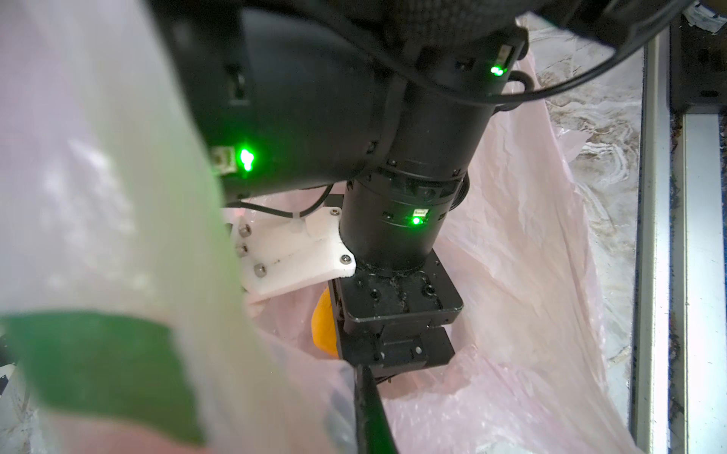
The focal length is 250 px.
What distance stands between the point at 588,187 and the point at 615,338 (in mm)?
118

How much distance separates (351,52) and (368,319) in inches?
3.84

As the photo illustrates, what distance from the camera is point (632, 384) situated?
184 millimetres

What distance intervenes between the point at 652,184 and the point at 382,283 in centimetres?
25.7

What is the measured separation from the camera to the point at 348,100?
73 mm

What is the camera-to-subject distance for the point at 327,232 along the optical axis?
0.454 ft

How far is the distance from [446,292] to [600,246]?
17.2cm

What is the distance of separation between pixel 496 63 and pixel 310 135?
0.063 metres

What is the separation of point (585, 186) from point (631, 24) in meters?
0.206

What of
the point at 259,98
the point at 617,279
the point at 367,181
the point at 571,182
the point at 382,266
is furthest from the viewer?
the point at 571,182

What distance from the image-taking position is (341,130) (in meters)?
0.076

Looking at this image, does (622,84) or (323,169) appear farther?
(622,84)

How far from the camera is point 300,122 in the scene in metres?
0.069

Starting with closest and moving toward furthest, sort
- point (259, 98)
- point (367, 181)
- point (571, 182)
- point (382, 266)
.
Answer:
point (259, 98) → point (367, 181) → point (382, 266) → point (571, 182)

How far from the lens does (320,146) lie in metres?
0.076

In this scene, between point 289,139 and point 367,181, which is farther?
point 367,181

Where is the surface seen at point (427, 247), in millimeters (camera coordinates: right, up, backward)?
(36, -5, -132)

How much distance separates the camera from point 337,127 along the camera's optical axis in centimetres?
7.5

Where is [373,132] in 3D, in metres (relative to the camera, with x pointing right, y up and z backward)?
(0.005, 0.032, -0.083)

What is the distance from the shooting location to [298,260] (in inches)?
5.37

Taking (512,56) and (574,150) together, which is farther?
(574,150)

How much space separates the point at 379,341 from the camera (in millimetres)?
132

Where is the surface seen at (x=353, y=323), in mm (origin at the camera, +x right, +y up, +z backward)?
(-3, -37, -120)
